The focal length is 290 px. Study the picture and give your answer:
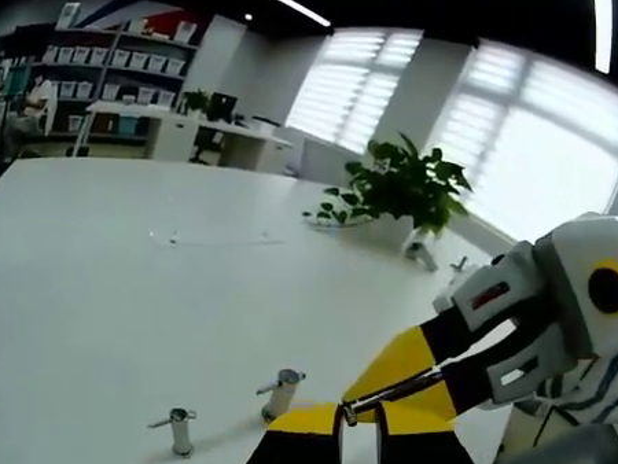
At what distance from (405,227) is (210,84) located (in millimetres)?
4961

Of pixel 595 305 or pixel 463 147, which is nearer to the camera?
pixel 595 305

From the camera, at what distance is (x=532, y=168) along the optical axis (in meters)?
1.832

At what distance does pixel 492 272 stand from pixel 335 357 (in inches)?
11.03

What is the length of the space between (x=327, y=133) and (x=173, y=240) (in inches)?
135.06

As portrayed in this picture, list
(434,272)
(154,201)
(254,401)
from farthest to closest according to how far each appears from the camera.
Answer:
(434,272) → (154,201) → (254,401)

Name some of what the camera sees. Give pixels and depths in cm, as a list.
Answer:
- cotter pin (398, 391): 11.2 cm

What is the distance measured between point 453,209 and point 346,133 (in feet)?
9.332

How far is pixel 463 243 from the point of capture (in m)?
1.625

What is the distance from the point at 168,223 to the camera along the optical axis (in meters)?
0.541

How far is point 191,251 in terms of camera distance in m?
0.478

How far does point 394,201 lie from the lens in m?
0.840

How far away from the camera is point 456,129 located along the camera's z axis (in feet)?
7.693

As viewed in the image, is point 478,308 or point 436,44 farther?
point 436,44

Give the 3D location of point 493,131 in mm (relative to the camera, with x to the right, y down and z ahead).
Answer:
(1559, -963, 2083)

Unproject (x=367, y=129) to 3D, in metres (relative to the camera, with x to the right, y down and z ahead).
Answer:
(0.632, -1.198, 3.178)

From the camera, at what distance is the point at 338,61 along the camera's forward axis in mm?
3618

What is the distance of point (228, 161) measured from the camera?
11.991ft
